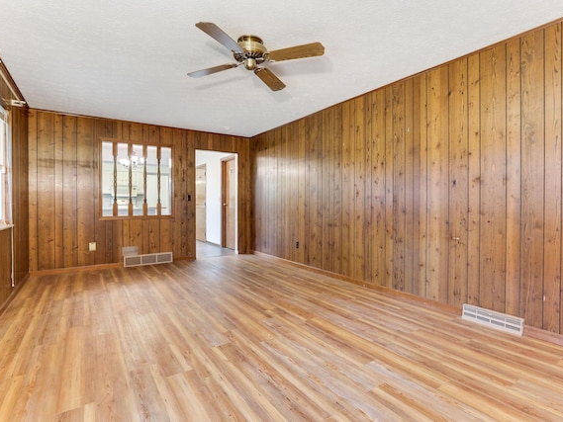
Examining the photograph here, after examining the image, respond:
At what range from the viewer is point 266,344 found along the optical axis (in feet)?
7.63

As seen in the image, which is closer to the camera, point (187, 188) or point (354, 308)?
point (354, 308)

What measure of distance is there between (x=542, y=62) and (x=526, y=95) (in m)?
0.25

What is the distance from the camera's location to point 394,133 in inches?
139

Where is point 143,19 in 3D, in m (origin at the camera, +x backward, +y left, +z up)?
(-2.33, 1.04, 1.46)

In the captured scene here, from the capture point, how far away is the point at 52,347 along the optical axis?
230 centimetres

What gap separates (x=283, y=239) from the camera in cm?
550

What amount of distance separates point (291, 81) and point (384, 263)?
2.42 meters

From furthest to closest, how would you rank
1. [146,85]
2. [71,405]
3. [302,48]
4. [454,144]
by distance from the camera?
[146,85]
[454,144]
[302,48]
[71,405]

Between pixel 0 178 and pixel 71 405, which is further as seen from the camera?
pixel 0 178

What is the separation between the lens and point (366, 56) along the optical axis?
2.87 metres

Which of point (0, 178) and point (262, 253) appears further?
point (262, 253)

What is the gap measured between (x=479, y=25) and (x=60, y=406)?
377cm

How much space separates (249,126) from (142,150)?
1.96 metres

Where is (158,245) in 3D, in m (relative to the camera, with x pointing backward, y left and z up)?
(-5.55, 2.22, -0.63)

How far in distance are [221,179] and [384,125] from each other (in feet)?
14.4

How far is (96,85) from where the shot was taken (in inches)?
143

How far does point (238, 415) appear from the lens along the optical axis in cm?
156

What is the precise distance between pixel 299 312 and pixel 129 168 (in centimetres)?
414

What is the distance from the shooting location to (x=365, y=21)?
2.31m

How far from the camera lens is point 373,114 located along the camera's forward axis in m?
3.77

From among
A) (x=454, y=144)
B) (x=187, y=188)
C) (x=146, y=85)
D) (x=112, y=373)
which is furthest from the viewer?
(x=187, y=188)

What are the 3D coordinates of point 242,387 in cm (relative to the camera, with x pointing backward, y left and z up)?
(-179, 23, -105)
